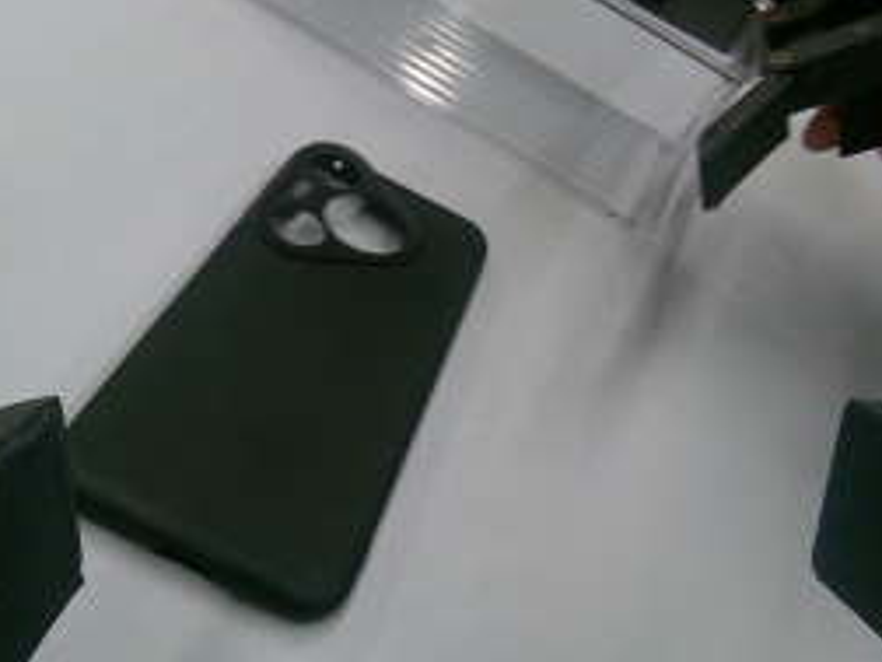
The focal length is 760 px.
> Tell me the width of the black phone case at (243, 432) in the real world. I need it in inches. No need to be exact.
roughly 3in
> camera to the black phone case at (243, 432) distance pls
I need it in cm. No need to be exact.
roughly 19cm
